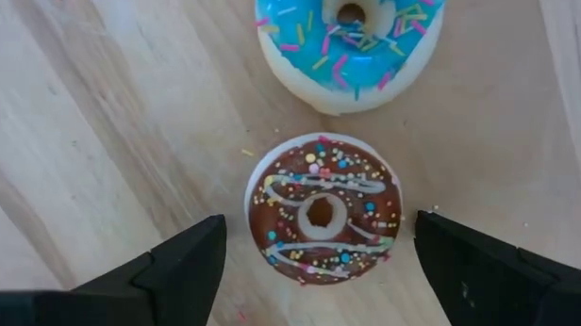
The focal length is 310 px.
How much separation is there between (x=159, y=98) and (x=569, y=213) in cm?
14.6

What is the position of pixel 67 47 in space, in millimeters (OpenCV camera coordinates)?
(-71, -37, 96)

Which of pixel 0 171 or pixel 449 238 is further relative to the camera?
pixel 0 171

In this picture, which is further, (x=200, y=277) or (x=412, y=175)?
(x=412, y=175)

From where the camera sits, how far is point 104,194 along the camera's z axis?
4.28 inches

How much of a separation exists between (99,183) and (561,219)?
16.4 centimetres

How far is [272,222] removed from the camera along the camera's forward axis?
0.09m

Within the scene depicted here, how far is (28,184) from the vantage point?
4.28 inches

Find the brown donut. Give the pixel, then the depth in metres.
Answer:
[322, 208], 0.094 metres

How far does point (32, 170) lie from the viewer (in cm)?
10.7

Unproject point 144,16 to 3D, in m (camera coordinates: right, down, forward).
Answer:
(-0.045, -0.045, 0.093)

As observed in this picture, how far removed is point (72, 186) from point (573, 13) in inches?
6.71

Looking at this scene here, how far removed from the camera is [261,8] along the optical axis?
0.07 m

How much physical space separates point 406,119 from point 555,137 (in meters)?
0.05

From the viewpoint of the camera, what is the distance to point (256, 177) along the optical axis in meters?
0.09

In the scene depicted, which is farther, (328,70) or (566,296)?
(328,70)

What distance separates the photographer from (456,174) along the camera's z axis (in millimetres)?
103

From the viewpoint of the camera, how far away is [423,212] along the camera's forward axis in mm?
104
